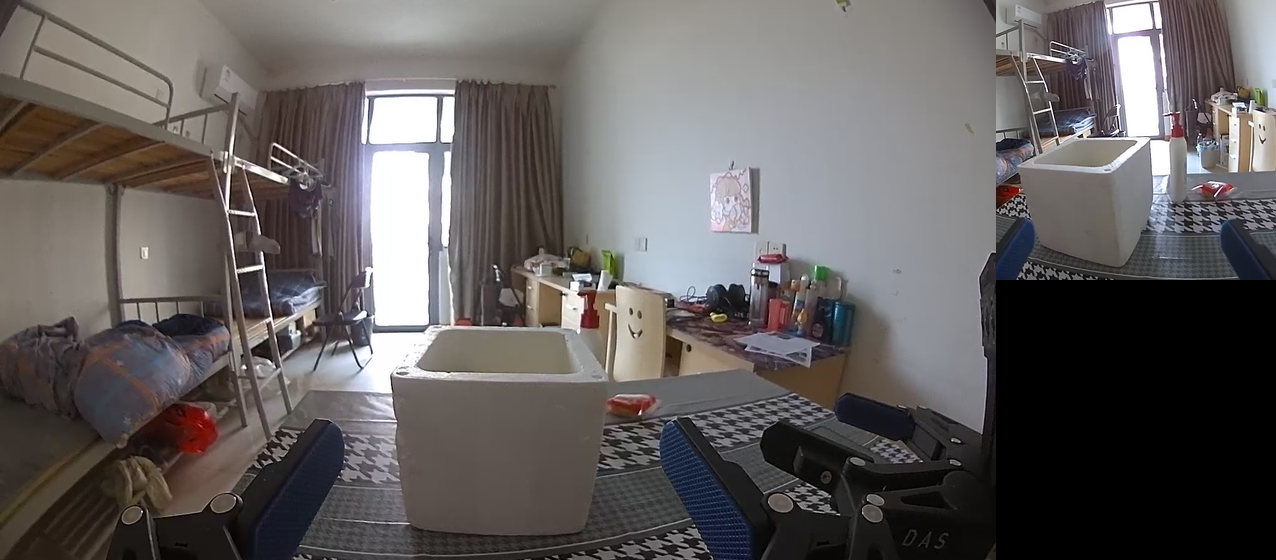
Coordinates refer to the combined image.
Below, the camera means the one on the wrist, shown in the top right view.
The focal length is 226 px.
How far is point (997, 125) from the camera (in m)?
2.778
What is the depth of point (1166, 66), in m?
3.655
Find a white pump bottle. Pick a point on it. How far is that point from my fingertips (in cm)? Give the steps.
Where the fingertips would meet: at (1129, 217), depth ≈ 12.9 cm
White pump bottle: at (1177, 159), depth ≈ 46.7 cm
Forward = object depth - fingertip depth = 46.7 - 12.9 = 33.8 cm
Right of the fingertips ≈ 10.3 cm
Down from the fingertips ≈ -2.8 cm
Straight-line distance = √(forward² + right² + down²) = √(33.8² + 10.3² + (-2.8)²) = 35.4 cm
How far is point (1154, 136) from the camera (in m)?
4.145
